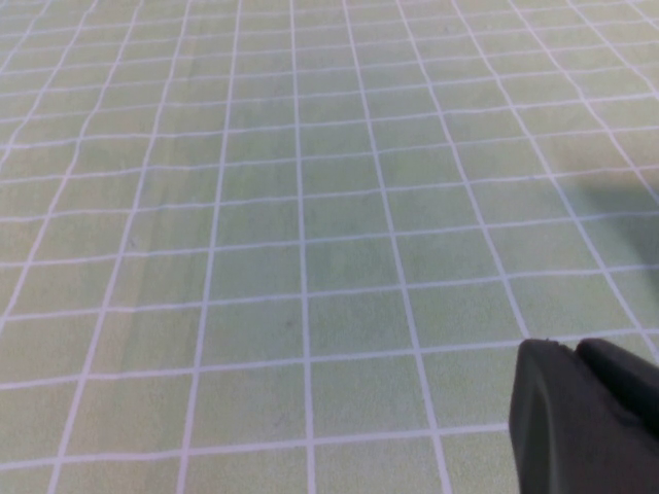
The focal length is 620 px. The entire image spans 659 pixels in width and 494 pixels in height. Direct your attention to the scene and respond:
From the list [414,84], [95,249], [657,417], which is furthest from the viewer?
[414,84]

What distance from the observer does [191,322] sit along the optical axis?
0.993ft

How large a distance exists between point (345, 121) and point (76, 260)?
19.8 cm

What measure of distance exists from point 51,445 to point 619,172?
1.084ft

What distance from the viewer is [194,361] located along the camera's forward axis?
0.285 m

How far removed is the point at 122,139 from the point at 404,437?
0.294 metres

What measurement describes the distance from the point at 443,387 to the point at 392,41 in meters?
0.342

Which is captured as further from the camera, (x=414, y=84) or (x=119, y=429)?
(x=414, y=84)

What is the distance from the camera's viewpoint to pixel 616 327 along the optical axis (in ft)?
0.928

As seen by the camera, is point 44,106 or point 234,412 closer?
point 234,412

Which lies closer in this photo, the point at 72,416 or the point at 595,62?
the point at 72,416

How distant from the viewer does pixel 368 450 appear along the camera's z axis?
24.6 cm

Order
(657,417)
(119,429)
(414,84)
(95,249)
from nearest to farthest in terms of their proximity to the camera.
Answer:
(657,417) → (119,429) → (95,249) → (414,84)

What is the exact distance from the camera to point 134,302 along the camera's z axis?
316 mm

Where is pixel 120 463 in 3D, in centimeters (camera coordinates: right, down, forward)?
(-8.1, 8.3, 25.0)

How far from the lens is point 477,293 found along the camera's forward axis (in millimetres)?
304

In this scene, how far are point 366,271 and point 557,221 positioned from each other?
0.110 meters

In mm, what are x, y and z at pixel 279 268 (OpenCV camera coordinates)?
(-24, 7, 327)

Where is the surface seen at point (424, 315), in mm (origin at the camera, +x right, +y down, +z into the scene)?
(47, 29, 296)

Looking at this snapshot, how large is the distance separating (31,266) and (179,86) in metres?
0.201

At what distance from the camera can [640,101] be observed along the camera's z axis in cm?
42.3

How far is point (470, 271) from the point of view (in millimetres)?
316

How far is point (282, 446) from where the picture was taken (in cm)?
25.0
